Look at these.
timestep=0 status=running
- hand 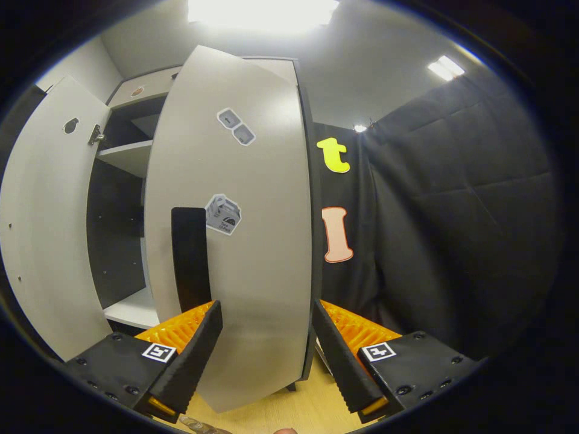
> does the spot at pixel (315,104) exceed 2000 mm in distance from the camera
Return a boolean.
False
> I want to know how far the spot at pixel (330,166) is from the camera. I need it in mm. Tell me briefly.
1079 mm, roughly.
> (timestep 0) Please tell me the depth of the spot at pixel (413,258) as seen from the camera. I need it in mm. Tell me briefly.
Depth: 790 mm.
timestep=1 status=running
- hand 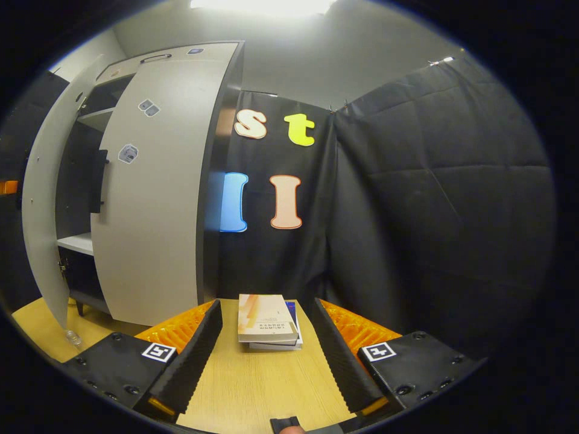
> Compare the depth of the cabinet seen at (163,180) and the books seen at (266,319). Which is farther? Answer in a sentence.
The books are deeper.
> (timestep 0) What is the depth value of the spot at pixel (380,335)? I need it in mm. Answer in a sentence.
It's roughly 85 mm from the lens.
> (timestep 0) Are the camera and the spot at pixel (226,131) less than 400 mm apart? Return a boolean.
True
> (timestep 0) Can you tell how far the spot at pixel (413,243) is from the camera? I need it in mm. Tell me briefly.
806 mm, roughly.
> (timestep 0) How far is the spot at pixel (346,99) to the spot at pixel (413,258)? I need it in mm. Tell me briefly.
About 1273 mm, straight-line.
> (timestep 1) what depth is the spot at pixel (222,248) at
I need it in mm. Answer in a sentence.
It's roughly 859 mm from the lens.
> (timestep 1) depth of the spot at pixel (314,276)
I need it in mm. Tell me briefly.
1043 mm or so.
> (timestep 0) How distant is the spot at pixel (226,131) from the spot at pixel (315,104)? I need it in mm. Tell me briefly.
~1144 mm
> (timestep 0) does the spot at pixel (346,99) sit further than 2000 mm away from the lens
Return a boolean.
False
